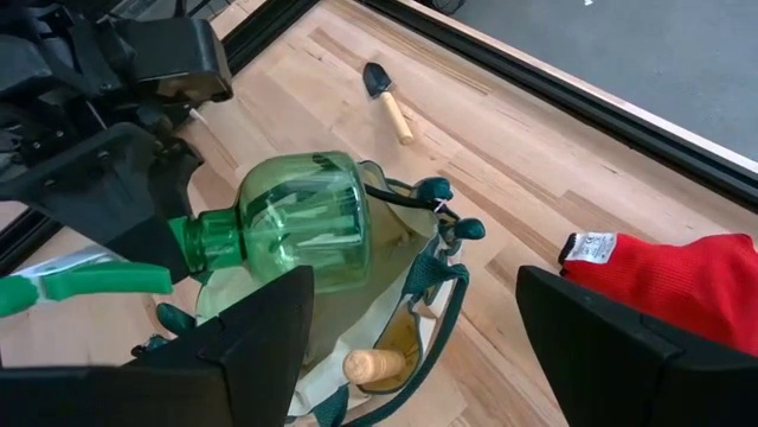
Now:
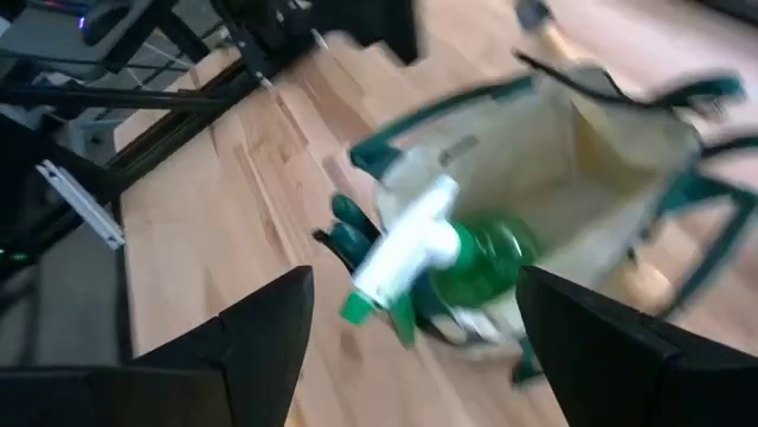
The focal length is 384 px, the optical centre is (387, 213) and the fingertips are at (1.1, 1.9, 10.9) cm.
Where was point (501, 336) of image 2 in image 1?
[303, 409]
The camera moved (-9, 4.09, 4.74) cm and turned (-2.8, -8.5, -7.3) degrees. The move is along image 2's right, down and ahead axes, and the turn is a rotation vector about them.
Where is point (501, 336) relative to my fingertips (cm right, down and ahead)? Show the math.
Match in image 1: (303, 409)
Lens distortion: small
Without the rotation = (303, 409) rotated by (2.8, 8.5, 7.3) degrees = (341, 373)
Disparity in x = 341 - 501 = -160 px
Pixels from centre = 341 - 387 = -46 px
Depth = (focal length * move right - pixels from centre * move ahead) / disparity = (384 * (-9) - (-46) * 4.74) / (-160) = (-3456 - (-218.04)) / (-160) = -3237.96 / (-160) = 20.2 cm
Right of the camera = (x - centre x) * depth / focal length = (501 - 387) * 20.2 / 384 = 6.0 cm
Down from the camera = (y - centre y) * depth / focal length = (336 - 213) * 20.2 / 384 = 6.5 cm
Offset = (right, down, depth) - fingertips = (6.0, 6.5, 20.2) - (1.1, 1.9, 10.9) = (4.9, 4.6, 9.3) cm
Would the fingertips close on that exact spot? no
